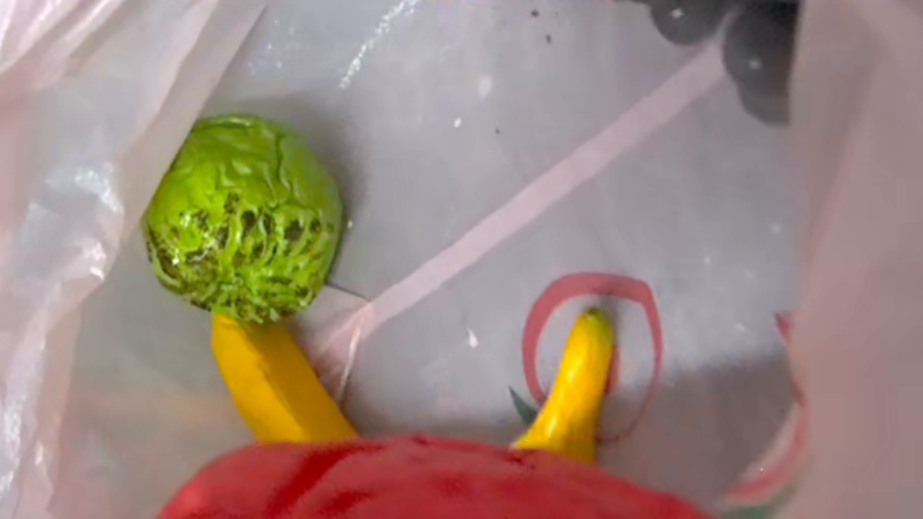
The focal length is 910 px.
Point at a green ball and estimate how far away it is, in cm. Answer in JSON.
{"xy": [247, 202], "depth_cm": 31.1}
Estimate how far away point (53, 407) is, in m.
0.30
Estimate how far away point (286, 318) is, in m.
0.36
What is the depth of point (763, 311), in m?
0.23
